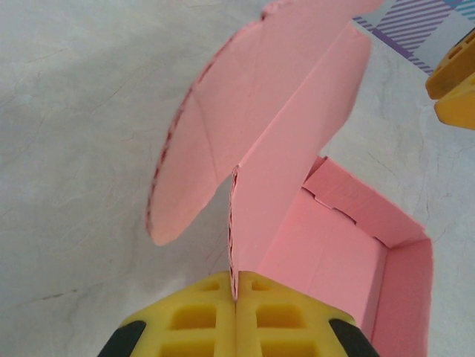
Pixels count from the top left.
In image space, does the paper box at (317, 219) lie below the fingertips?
no
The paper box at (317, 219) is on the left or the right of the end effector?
right
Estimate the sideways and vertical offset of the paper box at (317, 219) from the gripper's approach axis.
right: 2.9 inches; down: 2.7 inches
